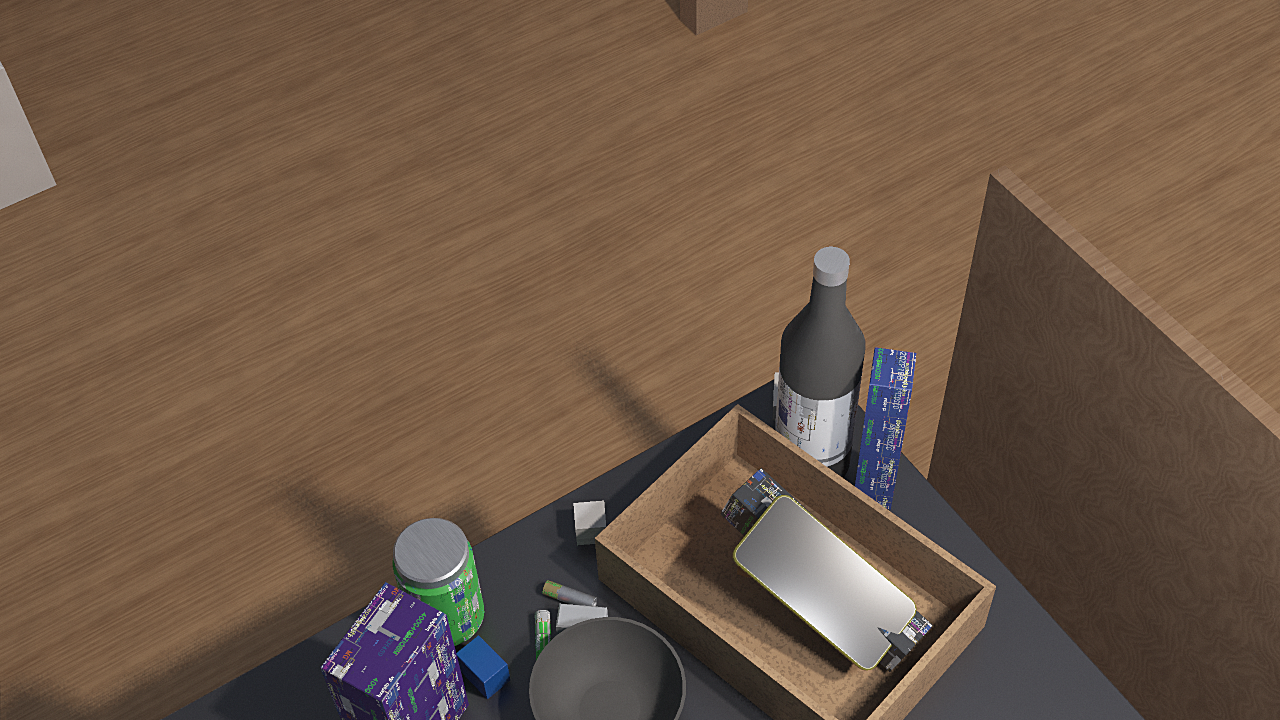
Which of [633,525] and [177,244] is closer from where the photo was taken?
[633,525]

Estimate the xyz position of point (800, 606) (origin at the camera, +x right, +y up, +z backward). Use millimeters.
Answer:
(141, -216, -1443)

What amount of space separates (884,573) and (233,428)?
1573 millimetres

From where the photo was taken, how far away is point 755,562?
1.45 meters

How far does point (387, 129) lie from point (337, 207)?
21.9cm

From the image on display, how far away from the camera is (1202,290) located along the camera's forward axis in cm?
294.6

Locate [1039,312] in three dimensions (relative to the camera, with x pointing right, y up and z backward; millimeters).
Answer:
(417, 50, -1719)

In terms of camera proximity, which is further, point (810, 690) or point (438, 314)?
point (438, 314)

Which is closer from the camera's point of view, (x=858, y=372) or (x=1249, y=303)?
(x=858, y=372)

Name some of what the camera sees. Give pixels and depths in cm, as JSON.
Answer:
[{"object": "phone", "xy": [824, 582], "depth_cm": 145.0}, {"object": "battery", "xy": [568, 594], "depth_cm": 153.2}]

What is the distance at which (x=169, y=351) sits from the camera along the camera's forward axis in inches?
115.11

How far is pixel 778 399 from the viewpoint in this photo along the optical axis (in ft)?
5.07

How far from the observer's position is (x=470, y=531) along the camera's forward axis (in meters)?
2.68

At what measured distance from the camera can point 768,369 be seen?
9.399 feet

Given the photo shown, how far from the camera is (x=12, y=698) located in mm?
2523

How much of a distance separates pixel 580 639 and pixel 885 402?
0.35 meters

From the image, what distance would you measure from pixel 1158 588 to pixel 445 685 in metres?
0.81

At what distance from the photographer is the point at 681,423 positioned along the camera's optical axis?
9.188 feet
